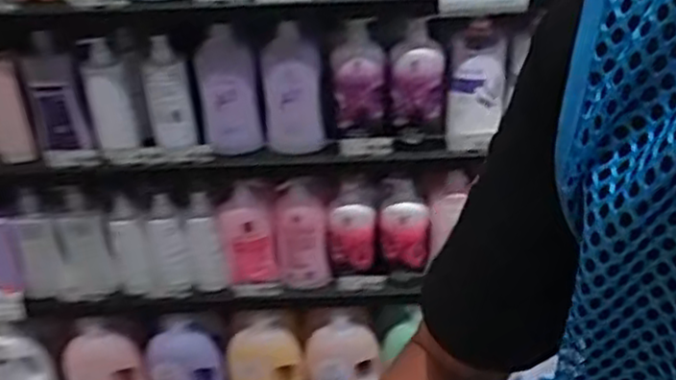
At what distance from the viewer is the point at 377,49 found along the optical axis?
1.249 meters

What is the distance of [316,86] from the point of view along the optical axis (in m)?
1.291

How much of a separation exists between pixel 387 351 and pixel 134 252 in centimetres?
59.3

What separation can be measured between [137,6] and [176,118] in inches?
8.40

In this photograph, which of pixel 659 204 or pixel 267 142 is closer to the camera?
pixel 659 204

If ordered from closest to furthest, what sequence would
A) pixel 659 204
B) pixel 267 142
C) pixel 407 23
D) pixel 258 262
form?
pixel 659 204 → pixel 407 23 → pixel 267 142 → pixel 258 262

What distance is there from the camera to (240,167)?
1.381 meters

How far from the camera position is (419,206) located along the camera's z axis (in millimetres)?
1446

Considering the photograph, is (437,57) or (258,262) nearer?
(437,57)

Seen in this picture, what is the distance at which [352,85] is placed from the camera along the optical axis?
127.9 cm

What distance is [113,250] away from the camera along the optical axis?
4.984 feet

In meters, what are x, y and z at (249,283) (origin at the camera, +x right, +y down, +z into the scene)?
(-0.188, 0.198, 1.527)

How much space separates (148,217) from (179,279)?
0.508 ft

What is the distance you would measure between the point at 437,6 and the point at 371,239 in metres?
0.501

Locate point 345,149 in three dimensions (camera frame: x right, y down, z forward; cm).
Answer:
(1.3, -7.5, 132.9)

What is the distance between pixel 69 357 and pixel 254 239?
1.800ft

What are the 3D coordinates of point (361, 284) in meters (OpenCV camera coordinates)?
(0.050, 0.199, 1.521)

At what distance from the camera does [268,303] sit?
61.12 inches

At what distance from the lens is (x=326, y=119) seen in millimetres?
1334

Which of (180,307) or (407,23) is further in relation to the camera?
(180,307)

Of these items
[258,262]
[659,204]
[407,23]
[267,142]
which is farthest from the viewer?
[258,262]

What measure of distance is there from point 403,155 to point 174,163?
43.1cm

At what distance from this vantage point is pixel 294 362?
162.4cm
